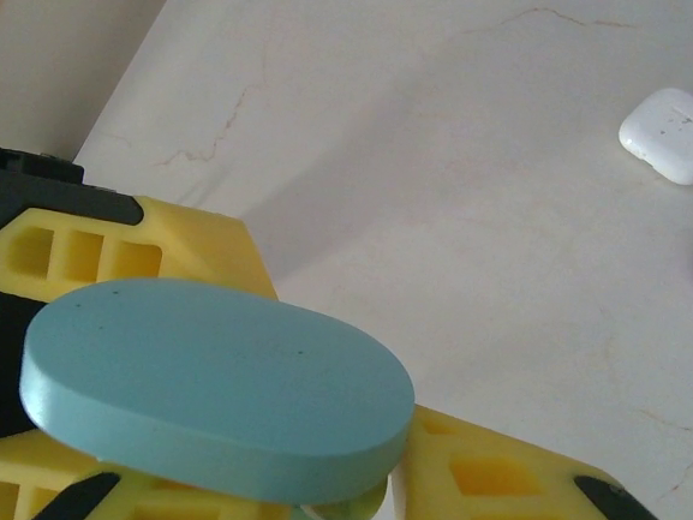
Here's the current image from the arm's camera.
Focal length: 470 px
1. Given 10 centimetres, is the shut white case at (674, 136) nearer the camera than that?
No.
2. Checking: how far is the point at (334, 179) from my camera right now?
41.3 centimetres.
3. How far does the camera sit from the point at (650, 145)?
29.2 centimetres.
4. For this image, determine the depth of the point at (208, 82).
50.2 centimetres.
